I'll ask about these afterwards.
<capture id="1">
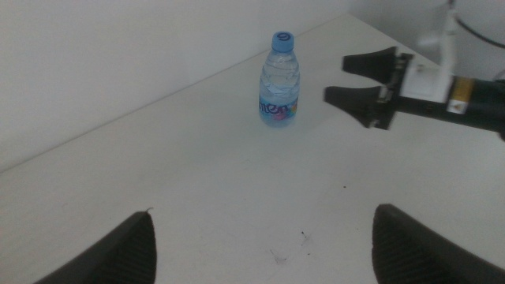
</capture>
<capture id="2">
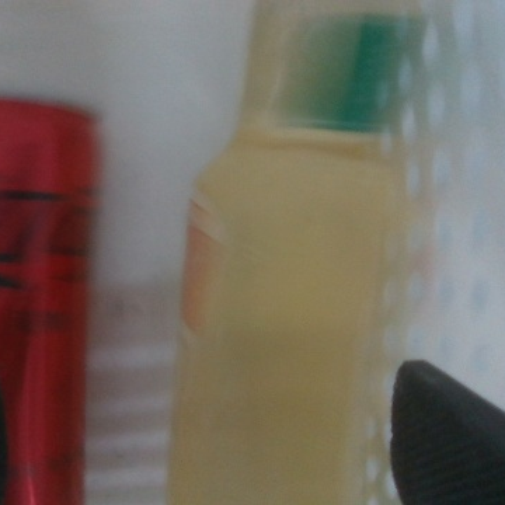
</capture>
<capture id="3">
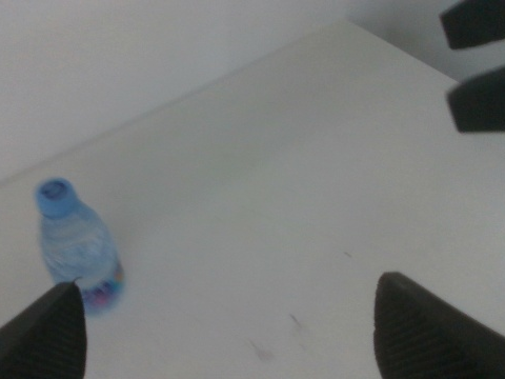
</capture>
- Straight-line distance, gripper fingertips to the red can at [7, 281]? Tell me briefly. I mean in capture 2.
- The gap is 0.102 meters.
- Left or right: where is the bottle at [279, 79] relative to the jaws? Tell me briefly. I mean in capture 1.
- Going by the photo, right.
